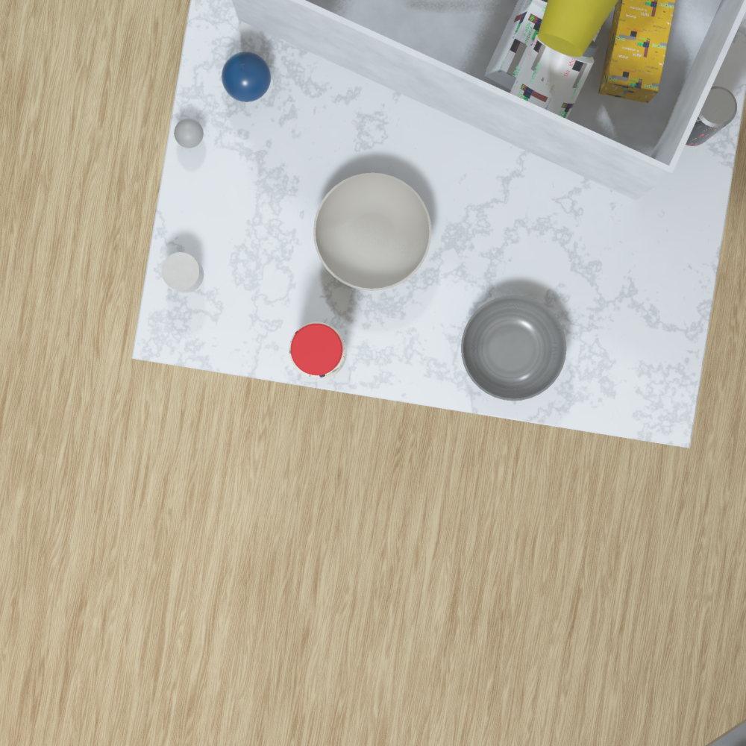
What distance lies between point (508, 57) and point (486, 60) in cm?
9.6

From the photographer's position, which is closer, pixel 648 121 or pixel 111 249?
pixel 648 121

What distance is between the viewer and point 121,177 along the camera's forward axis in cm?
273.8

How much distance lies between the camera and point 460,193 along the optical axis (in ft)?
5.970

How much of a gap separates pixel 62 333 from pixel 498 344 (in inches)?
48.36

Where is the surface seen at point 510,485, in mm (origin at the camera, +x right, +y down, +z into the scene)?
(283, 231, 2727)

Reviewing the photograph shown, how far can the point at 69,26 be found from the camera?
2.744 metres

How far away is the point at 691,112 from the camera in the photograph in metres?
1.614

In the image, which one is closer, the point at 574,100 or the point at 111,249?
the point at 574,100

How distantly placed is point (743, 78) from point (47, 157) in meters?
1.496

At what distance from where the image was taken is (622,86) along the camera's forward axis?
5.763 feet

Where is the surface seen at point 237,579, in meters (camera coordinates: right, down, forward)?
(-0.278, 0.424, 2.723)

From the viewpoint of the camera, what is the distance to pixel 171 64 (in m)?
2.743

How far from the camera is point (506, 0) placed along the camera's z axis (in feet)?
5.976

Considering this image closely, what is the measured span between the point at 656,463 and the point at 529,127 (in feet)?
3.989

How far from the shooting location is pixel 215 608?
2722mm

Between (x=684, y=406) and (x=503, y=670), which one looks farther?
(x=503, y=670)
